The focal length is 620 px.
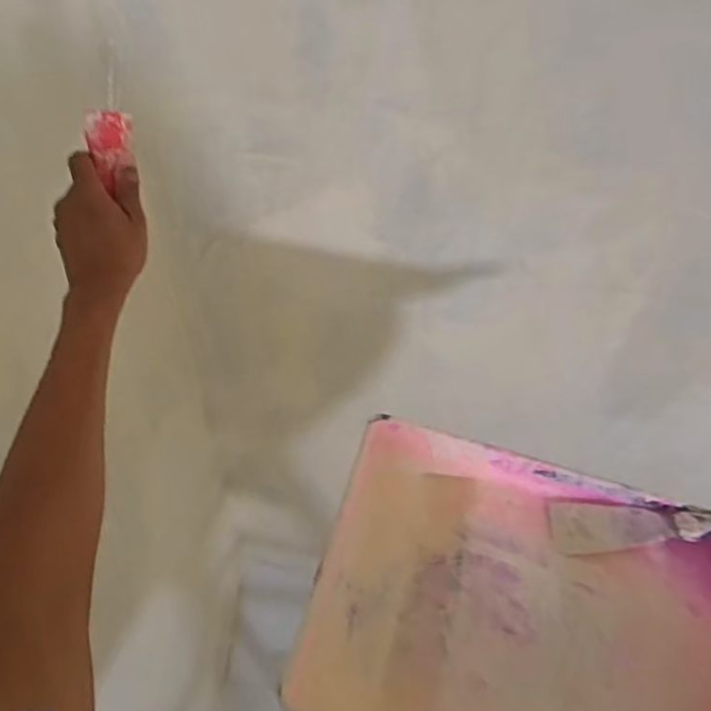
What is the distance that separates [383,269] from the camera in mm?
1104

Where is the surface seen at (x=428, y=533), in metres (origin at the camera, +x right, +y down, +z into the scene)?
(0.071, 0.173, 0.666)

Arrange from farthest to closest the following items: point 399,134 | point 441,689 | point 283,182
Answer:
point 283,182 → point 399,134 → point 441,689

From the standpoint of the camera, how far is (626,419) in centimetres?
125.2

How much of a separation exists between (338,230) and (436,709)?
2.312 ft

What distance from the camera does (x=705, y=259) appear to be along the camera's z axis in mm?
945

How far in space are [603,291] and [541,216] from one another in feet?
0.66

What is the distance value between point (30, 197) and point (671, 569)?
74.2 cm

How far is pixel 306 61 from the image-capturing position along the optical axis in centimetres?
78.4

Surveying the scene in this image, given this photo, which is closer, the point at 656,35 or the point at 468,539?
the point at 468,539

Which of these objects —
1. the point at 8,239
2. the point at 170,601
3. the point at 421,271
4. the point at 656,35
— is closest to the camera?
the point at 8,239

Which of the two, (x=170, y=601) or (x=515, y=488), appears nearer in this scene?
(x=515, y=488)

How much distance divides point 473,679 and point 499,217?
2.070 ft

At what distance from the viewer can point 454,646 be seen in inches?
22.84

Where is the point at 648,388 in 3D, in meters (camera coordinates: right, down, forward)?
(0.531, 0.050, 1.195)

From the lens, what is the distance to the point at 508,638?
0.58 meters

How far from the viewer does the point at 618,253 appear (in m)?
0.98

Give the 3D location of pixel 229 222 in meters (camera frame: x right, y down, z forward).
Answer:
(-0.227, -0.244, 1.083)

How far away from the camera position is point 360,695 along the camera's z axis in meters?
0.57

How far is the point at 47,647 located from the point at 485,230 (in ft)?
2.67

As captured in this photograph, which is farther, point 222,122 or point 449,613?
point 222,122

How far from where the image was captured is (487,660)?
1.870ft

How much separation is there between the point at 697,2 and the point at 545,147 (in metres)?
0.23
